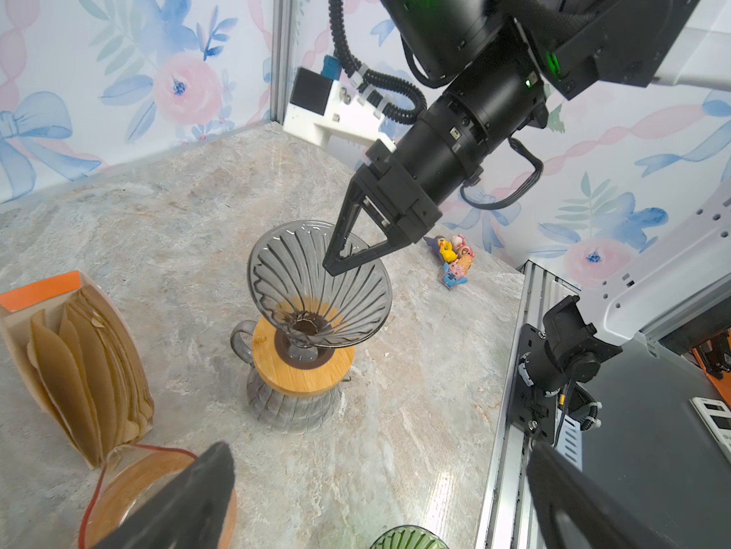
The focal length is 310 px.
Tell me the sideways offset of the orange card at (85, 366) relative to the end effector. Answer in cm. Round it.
left: 25cm
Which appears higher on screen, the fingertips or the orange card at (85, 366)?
the orange card at (85, 366)
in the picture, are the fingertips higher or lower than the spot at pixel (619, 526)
higher
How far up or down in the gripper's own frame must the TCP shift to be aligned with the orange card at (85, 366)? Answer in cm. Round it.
down: 9cm
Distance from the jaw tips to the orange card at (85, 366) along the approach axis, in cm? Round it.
14cm
